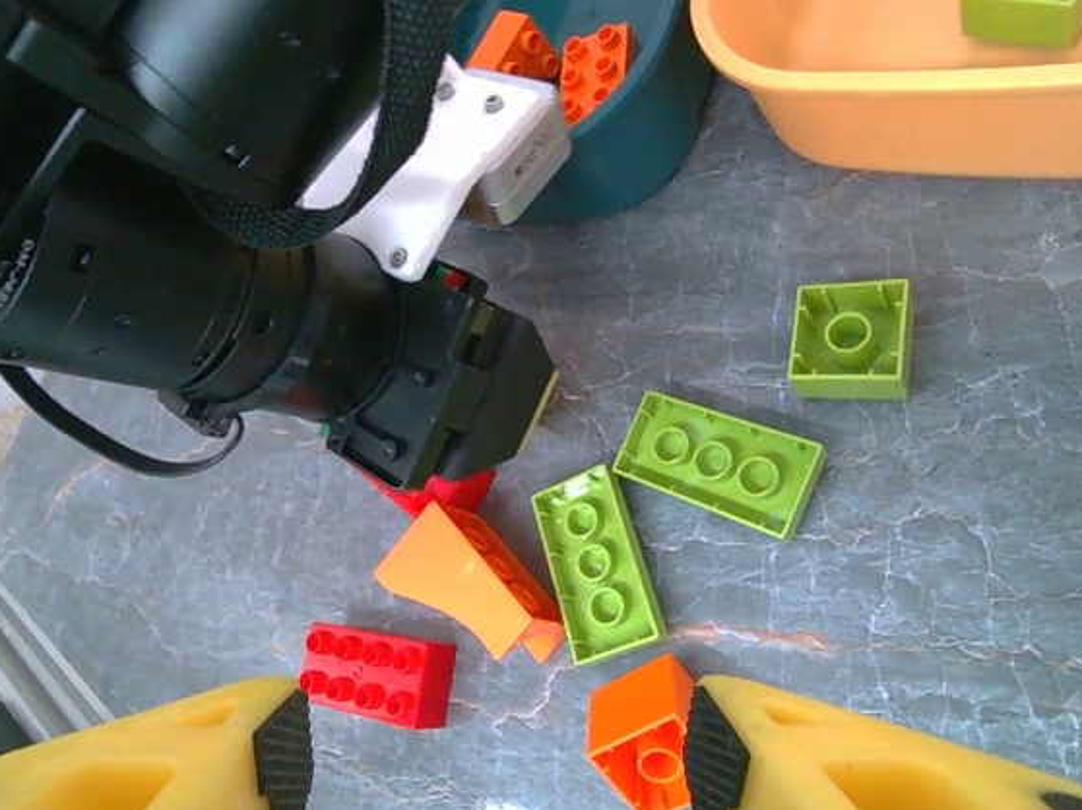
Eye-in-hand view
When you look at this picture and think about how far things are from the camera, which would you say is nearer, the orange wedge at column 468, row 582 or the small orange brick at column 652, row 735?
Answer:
It looks like the small orange brick is nearer.
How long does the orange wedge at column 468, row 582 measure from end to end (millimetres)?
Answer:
close to 70 millimetres
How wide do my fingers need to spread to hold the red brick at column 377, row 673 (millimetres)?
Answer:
Somewhere near 33 millimetres.
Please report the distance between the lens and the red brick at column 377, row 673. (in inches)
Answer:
It's 12 inches away.
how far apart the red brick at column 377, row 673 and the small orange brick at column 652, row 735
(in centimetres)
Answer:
Roughly 12 centimetres.
